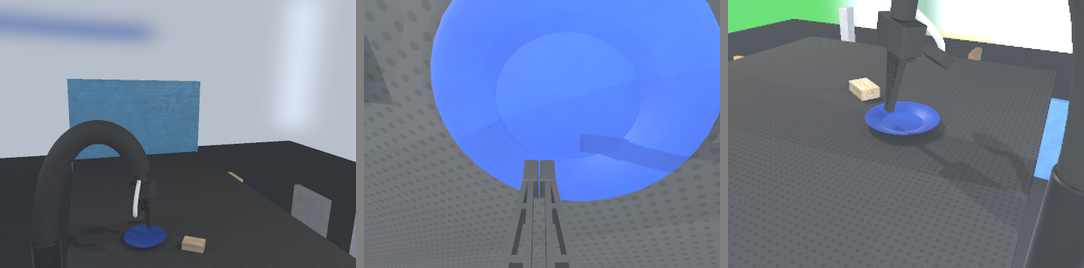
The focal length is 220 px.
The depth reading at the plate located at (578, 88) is 11.8 cm.
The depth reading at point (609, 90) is 11.6 cm.
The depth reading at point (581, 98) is 12.2 cm.
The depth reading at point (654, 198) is 16.9 cm.
